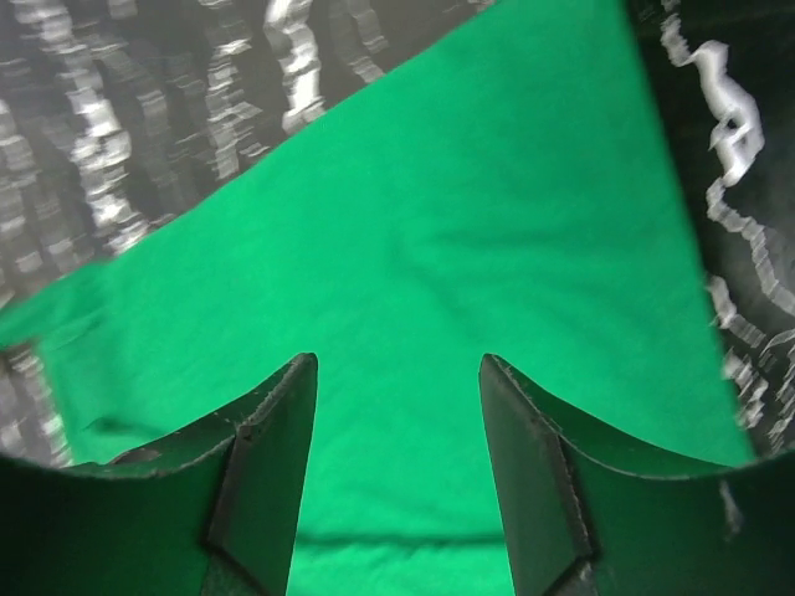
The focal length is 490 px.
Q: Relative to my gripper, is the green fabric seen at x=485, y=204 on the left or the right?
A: Right.
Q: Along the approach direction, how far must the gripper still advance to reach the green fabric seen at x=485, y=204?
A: 10.5 cm.
